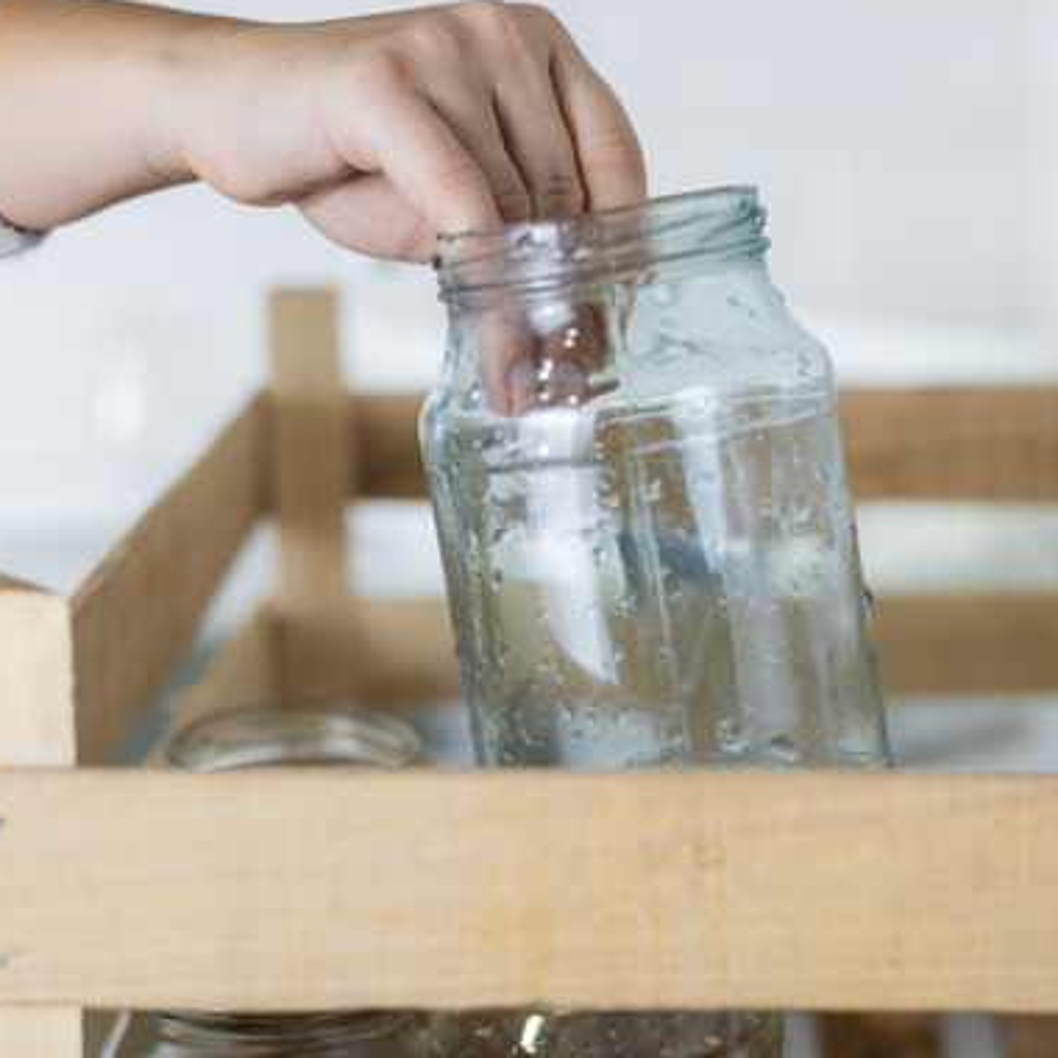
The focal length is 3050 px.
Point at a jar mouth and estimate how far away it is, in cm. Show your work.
Pixel: (599, 240)
Edge pixels: (438, 271), (764, 212)
Size in pixels = √((764 − 438)² + (271 − 212)²) = 331 px
Physical size ≈ 7.8 cm
Distance from the camera = focal length × physical size ÷ size in pixels = 3050 × 7.8 ÷ 331 = 71.9 cm
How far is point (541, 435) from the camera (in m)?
0.742
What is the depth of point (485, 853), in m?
0.660
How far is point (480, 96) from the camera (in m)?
0.726
